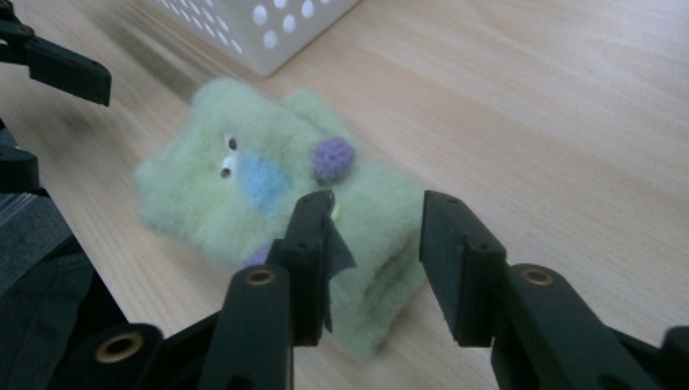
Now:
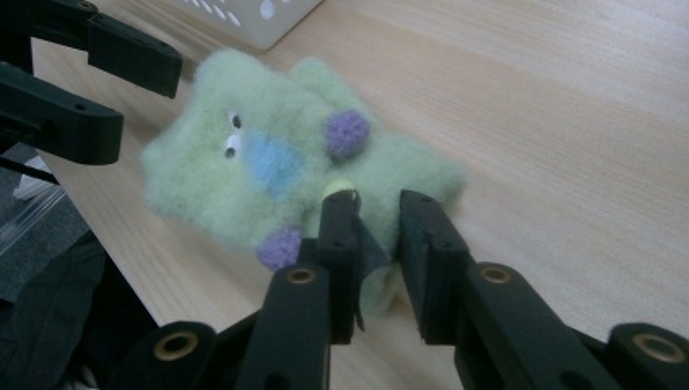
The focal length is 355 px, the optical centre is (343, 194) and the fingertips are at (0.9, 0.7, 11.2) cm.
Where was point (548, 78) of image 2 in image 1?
[539, 131]
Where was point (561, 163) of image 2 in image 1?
[546, 217]
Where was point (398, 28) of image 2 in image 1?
[397, 65]
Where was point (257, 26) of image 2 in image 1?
[257, 55]
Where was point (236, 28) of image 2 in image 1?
[238, 54]
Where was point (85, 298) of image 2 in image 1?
[71, 311]
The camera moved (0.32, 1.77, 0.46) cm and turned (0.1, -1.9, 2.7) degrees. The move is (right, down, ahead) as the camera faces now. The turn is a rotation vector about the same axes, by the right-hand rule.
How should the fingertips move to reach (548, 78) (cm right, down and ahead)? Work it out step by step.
In image 1: (539, 131)
Lens distortion: small
Corrected for the turn = (539, 131) rotated by (-0.1, 1.9, -2.7) degrees = (551, 121)
Disparity in y = 121 - 78 = 43 px
Pixels from centre = 121 - 194 = -73 px
Depth = (focal length × move down - pixels from centre × move ahead) / disparity = (355 × 1.77 - (-73) × 0.46) / 43 = (628.35 - (-33.58)) / 43 = 661.93 / 43 = 15.4 cm
Right of the camera = (x - centre x) × depth / focal length = (548 - 343) × 15.4 / 355 = 8.9 cm
Down from the camera = (y - centre y) × depth / focal length = (78 - 194) × 15.4 / 355 = -5.0 cm
Offset = (right, down, depth) - fingertips = (8.9, -5.0, 15.4) - (0.9, 0.7, 11.2) = (8.0, -5.7, 4.2) cm
Between the fingers? no
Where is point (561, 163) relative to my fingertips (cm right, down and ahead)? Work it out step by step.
In image 1: (546, 217)
Lens distortion: small
Corrected for the turn = (546, 217) rotated by (-0.1, 1.9, -2.7) degrees = (563, 208)
Disparity in y = 208 - 163 = 45 px
Pixels from centre = 208 - 194 = 14 px
Depth = (focal length × move down - pixels from centre × move ahead) / disparity = (355 × 1.77 - 14 × 0.46) / 45 = (628.35 - 6.44) / 45 = 621.91 / 45 = 13.8 cm
Right of the camera = (x - centre x) × depth / focal length = (561 - 343) × 13.8 / 355 = 8.5 cm
Down from the camera = (y - centre y) × depth / focal length = (163 - 194) × 13.8 / 355 = -1.2 cm
Offset = (right, down, depth) - fingertips = (8.5, -1.2, 13.8) - (0.9, 0.7, 11.2) = (7.6, -1.9, 2.6) cm
Between the fingers? no
